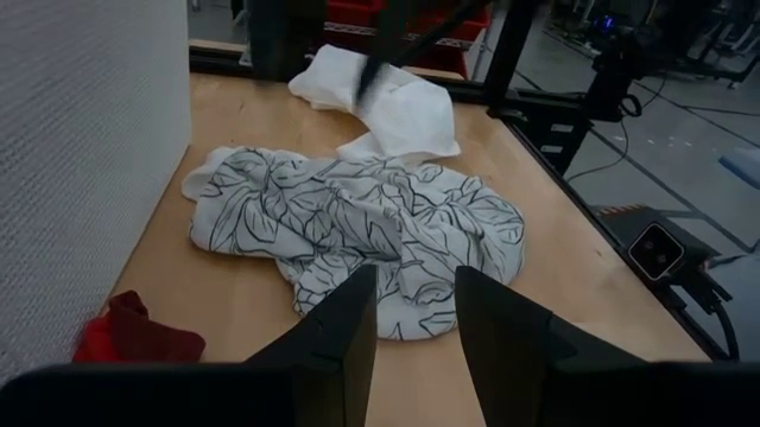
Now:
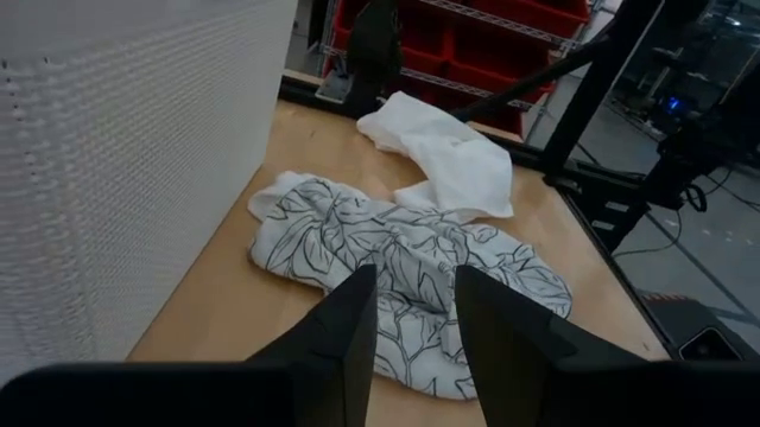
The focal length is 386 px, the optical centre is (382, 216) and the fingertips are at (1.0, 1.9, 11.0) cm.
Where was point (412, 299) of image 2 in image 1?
[365, 252]
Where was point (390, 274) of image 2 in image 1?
[339, 231]
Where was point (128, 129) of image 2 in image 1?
out of view
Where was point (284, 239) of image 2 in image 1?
[223, 215]
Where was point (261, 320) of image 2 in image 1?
[213, 302]
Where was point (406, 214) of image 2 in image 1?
[347, 167]
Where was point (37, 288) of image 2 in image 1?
out of view
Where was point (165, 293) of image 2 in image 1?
[101, 295]
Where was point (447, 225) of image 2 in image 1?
[390, 172]
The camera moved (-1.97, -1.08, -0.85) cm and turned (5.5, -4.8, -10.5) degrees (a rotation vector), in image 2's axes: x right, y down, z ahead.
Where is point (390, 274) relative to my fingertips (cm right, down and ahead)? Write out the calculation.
In image 1: (339, 231)
Lens distortion: small
Without the rotation = (339, 231) rotated by (-5.5, 4.8, 10.5) degrees = (366, 263)
Shift in x = 366 - 390 = -24 px
Pixels from centre = 366 - 382 = -16 px
Depth = (focal length · move right - pixels from centre · move ahead) / shift = (386 · (-1.97) - (-16) · (-0.85)) / (-24) = (-760.42 - 13.6) / (-24) = -774.02 / (-24) = 32.3 cm
Right of the camera = (x - centre x) · depth / focal length = (390 - 382) · 32.3 / 386 = 0.7 cm
Down from the camera = (y - centre y) · depth / focal length = (274 - 216) · 32.3 / 386 = 4.9 cm
From the fingertips = (right, down, depth) - fingertips = (0.7, 4.9, 32.3) - (1.0, 1.9, 11.0) = (-0.3, 3.0, 21.3) cm
Between the fingers? no
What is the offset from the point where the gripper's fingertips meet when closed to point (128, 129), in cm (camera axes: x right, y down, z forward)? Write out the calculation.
In image 1: out of view, so can't triangulate
Estimated depth ≈ 15.8 cm
Right of the camera = (x - centre x) · depth / focal length = (128 - 382) · 15.8 / 386 = -10.4 cm
Down from the camera = (y - centre y) · depth / focal length = (129 - 216) · 15.8 / 386 = -3.6 cm
From the fingertips = (right, down, depth) - fingertips = (-10.4, -3.6, 15.8) - (1.0, 1.9, 11.0) = (-11.4, -5.5, 4.8) cm
Between the fingers? no
